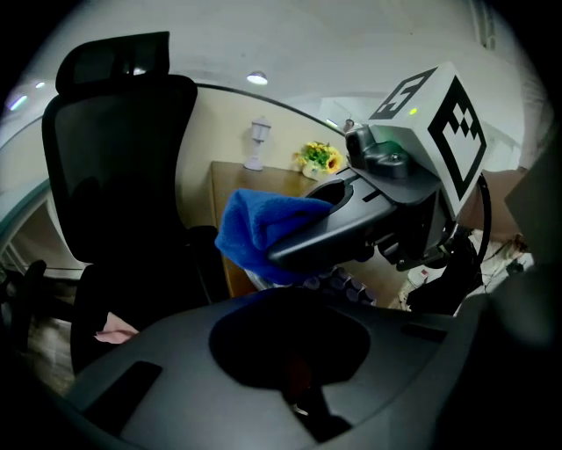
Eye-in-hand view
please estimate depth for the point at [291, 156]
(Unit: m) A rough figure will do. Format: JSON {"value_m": 0.59}
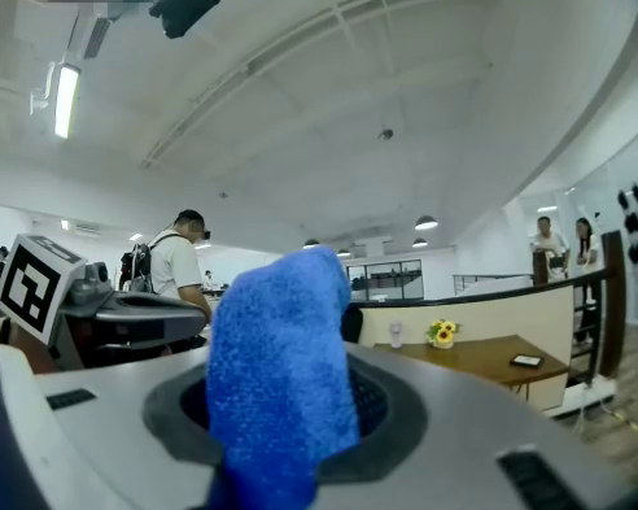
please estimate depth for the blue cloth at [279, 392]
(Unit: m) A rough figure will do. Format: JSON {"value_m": 0.06}
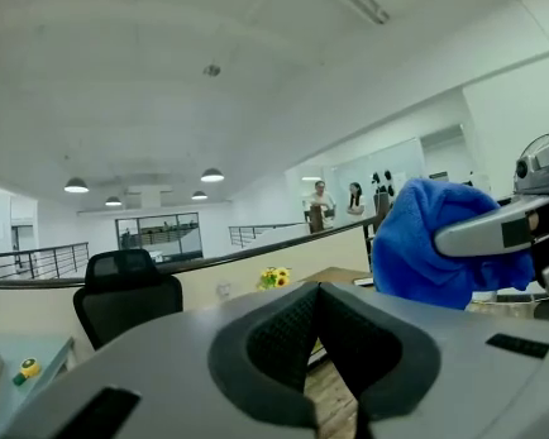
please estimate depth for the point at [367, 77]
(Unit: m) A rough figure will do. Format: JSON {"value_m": 1.78}
